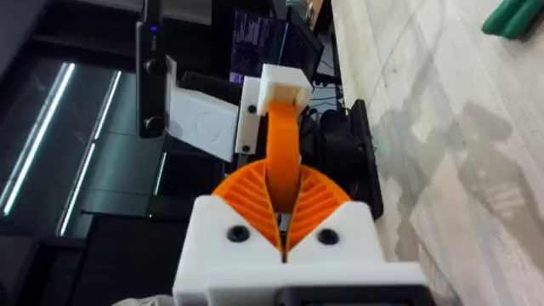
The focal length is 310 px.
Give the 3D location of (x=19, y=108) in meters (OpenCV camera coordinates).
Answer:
(-2.242, -0.348, 2.712)

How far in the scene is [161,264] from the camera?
1723 mm

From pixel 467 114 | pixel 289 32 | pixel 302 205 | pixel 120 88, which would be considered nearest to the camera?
pixel 302 205

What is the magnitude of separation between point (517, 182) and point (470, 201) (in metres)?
0.045

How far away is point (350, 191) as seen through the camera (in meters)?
0.460

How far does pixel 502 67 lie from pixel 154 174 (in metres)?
3.024

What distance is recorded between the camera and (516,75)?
22.9cm

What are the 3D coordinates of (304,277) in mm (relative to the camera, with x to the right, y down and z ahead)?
(9, 39, 94)

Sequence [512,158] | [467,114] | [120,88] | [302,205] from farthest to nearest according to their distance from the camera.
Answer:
[120,88], [467,114], [512,158], [302,205]

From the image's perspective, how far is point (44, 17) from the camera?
3.024m

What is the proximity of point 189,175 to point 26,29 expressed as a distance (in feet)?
6.405

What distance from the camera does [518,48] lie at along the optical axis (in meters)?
0.231

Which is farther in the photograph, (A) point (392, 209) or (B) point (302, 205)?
(A) point (392, 209)

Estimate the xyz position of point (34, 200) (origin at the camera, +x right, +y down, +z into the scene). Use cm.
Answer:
(-191.8, 41.4, 246.7)

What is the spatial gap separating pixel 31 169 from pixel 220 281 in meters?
3.187

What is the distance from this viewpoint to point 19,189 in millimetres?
2475

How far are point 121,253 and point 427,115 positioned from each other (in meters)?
1.800

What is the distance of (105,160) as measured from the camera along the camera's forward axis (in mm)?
2856

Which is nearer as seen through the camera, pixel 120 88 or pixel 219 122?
pixel 219 122

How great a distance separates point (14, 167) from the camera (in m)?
2.490

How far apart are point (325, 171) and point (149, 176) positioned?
2.802 meters

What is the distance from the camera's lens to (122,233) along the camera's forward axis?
1.749 m

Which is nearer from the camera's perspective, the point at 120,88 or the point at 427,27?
the point at 427,27
